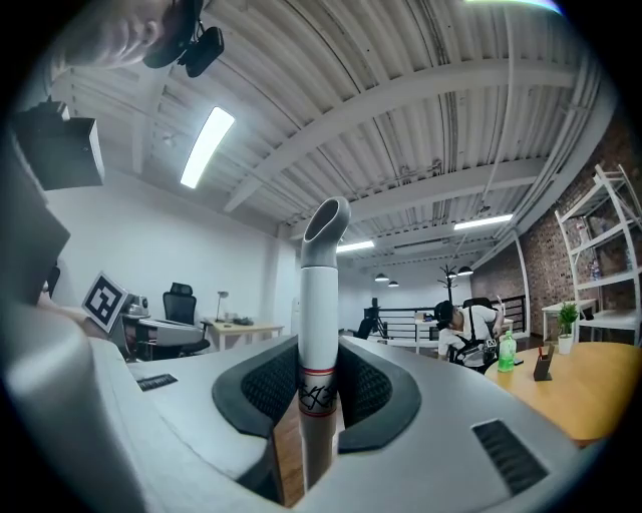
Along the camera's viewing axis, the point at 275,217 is 5.26 metres out.
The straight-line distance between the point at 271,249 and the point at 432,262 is 8.27 metres.
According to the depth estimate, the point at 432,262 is 7.19 metres from the camera.
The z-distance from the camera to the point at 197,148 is 1.56 metres.
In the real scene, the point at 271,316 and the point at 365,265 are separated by 6.20 metres, point to point.
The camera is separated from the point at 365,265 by 8.82 metres.
